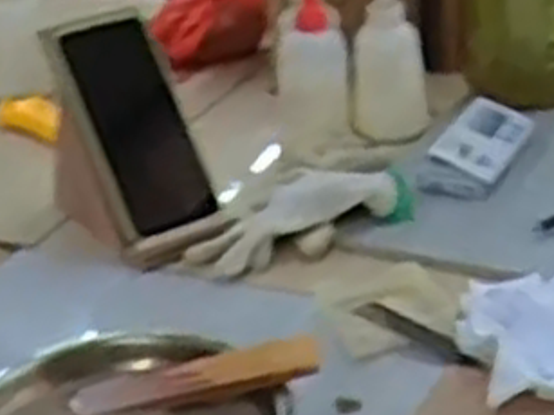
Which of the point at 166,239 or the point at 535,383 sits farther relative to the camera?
the point at 166,239

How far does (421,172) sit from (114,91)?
25.0 cm

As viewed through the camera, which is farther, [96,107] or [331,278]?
[96,107]

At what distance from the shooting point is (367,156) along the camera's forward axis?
42.97 inches

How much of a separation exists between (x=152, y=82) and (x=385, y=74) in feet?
0.820

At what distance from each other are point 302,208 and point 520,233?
0.541 ft

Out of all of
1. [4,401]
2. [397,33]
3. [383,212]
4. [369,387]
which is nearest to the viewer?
[4,401]

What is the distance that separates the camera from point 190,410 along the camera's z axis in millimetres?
705

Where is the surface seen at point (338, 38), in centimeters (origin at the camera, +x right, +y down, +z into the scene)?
(5.3, -14.6, 112.4)

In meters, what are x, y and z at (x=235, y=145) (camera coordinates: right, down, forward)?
(-0.040, -0.060, 1.252)

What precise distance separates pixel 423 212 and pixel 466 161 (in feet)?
0.214

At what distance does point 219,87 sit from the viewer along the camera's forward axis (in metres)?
1.318

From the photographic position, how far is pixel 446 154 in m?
1.028

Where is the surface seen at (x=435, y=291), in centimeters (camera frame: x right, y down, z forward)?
(10.9, 5.7, 87.9)

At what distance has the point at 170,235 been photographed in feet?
3.147

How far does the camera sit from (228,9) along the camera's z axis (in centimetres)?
131.2

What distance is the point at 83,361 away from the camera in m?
0.732

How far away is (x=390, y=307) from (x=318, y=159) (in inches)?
9.04

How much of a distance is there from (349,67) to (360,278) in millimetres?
303

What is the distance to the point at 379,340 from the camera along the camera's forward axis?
2.718 ft

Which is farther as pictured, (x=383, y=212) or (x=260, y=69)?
(x=260, y=69)

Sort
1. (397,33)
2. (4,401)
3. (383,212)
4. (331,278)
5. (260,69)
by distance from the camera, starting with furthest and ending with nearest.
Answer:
(260,69), (397,33), (383,212), (331,278), (4,401)

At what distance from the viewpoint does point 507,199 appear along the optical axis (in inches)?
39.52
